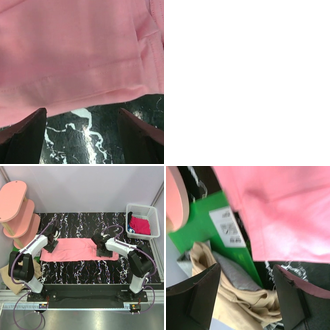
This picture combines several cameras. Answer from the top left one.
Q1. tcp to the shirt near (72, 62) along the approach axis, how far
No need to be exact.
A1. 3 cm

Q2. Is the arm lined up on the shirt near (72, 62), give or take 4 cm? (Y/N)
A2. Y

